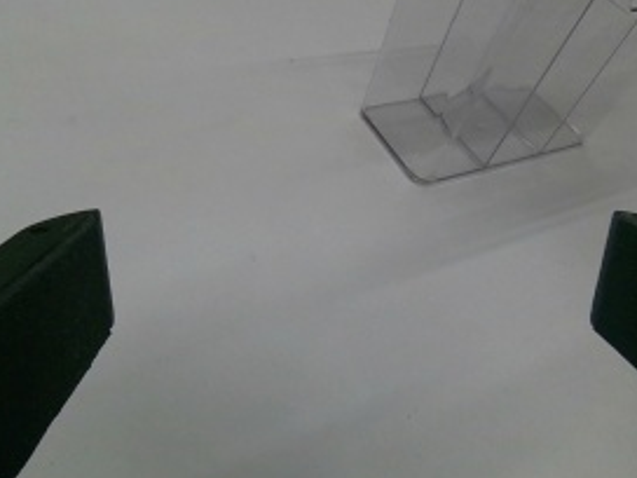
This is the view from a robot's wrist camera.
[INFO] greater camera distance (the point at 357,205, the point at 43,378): The point at 357,205
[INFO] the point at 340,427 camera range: 16 cm
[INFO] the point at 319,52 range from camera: 29 cm
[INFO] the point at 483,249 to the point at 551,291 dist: 3 cm
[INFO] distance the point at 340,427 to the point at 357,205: 10 cm
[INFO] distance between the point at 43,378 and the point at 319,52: 26 cm
